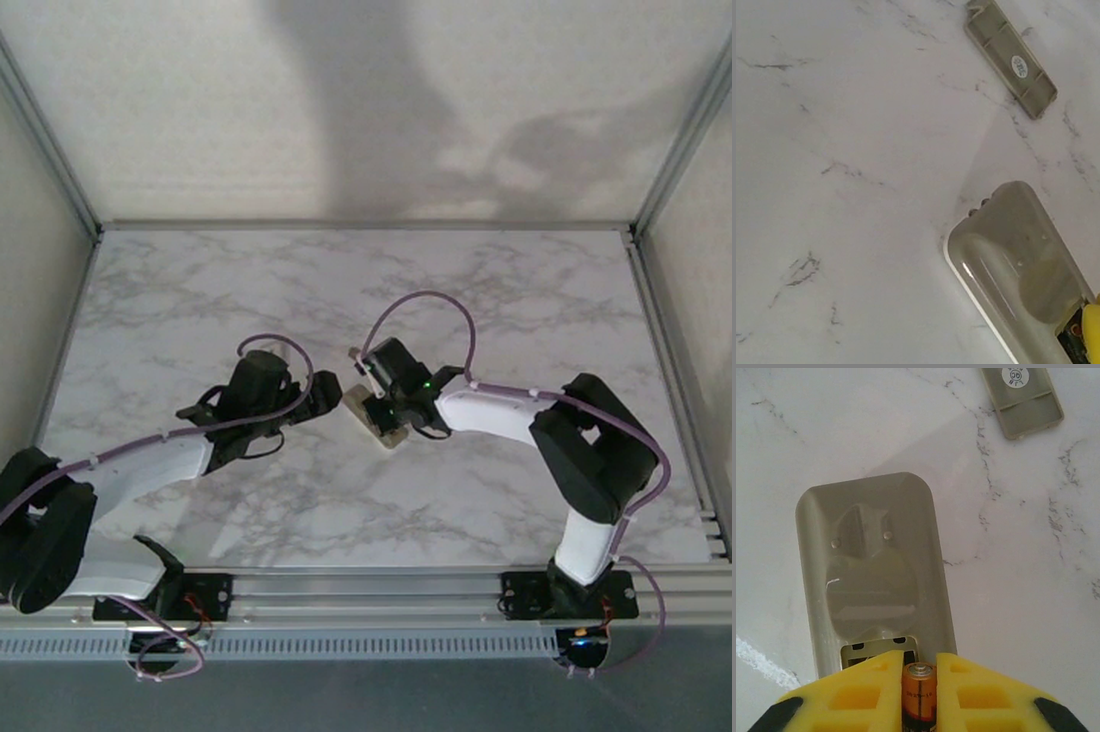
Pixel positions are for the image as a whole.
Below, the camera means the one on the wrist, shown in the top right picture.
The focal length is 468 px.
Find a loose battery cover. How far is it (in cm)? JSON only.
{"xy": [1010, 55], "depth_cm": 21.8}
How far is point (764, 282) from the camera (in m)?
0.151
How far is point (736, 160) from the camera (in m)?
0.151
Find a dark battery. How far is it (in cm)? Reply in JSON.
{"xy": [1080, 349], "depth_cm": 19.4}
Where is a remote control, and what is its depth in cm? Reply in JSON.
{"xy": [1018, 280], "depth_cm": 17.9}
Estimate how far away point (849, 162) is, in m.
0.172
